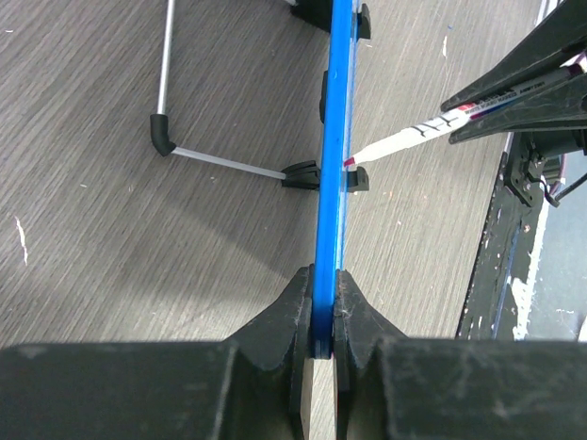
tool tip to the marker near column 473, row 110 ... 13.1 centimetres
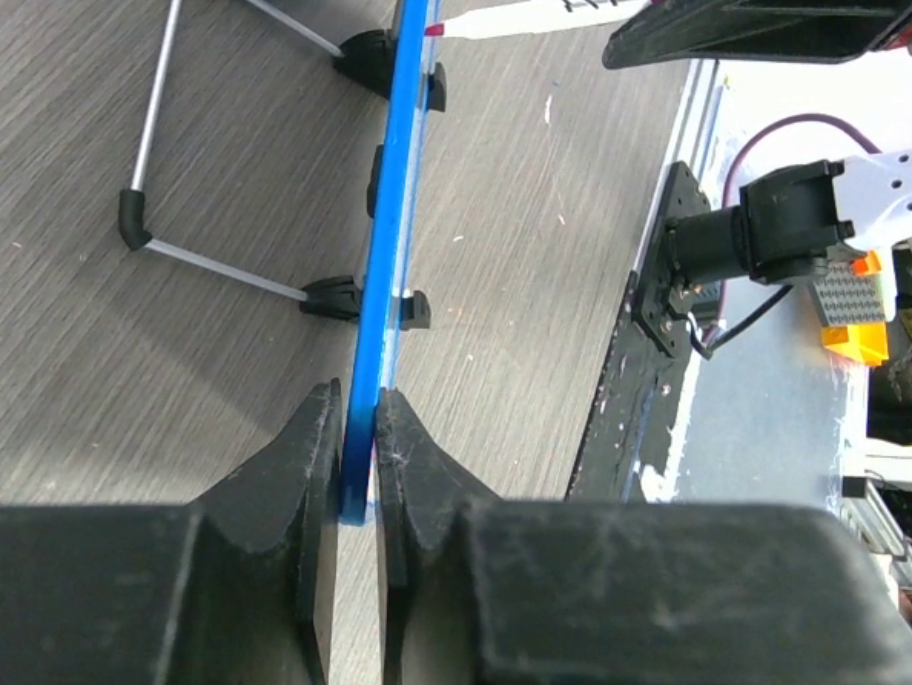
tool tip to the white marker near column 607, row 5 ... 14.6 centimetres
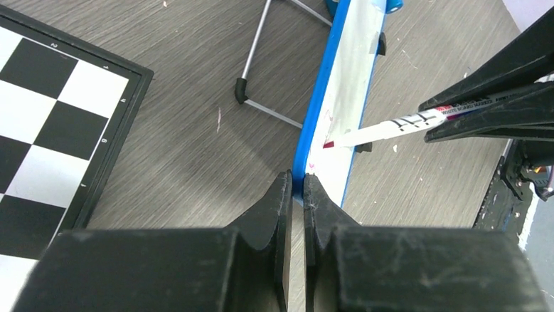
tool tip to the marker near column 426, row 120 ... 8.3 centimetres
